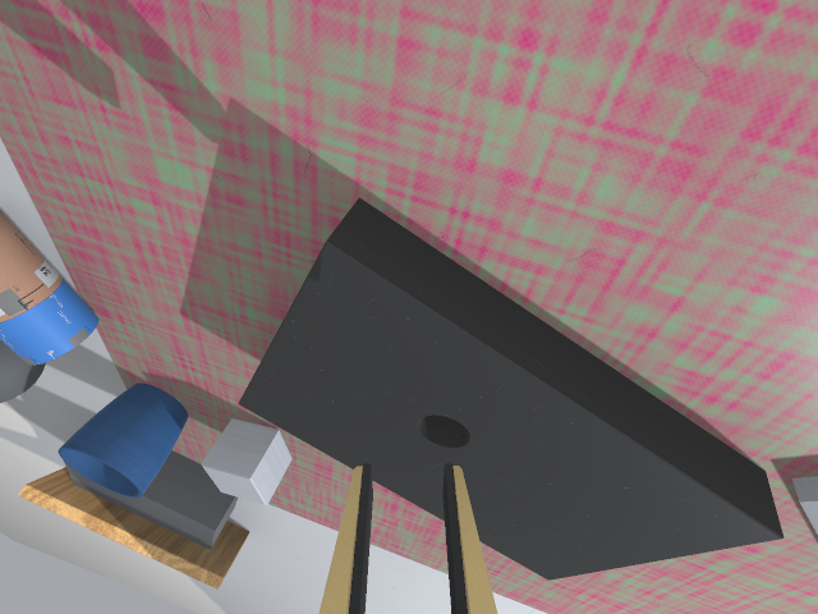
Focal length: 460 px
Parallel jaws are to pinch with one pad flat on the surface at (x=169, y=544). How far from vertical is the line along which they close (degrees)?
39°
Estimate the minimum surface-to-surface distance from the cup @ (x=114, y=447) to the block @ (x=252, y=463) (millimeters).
29 mm
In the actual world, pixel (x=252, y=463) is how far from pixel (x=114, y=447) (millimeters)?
67 mm
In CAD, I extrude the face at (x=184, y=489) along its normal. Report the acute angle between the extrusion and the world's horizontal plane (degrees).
0°
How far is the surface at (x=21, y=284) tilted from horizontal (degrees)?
79°
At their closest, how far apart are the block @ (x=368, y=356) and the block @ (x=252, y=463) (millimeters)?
51 mm
